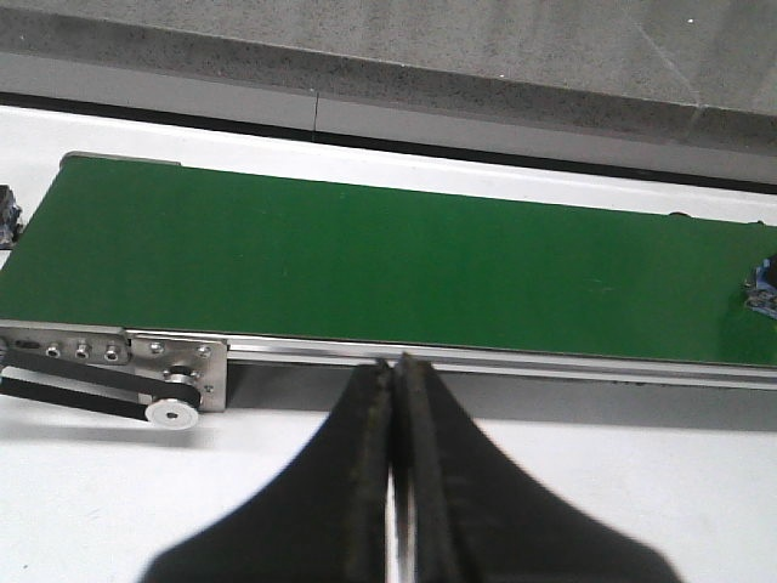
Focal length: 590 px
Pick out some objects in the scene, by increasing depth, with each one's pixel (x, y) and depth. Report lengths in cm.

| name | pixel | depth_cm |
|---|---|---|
| black metal part | [322, 519] | 6.5 |
| black metal part | [474, 515] | 6.5 |
| black metal part | [130, 385] | 31.4 |
| green conveyor belt | [128, 244] | 36.3 |

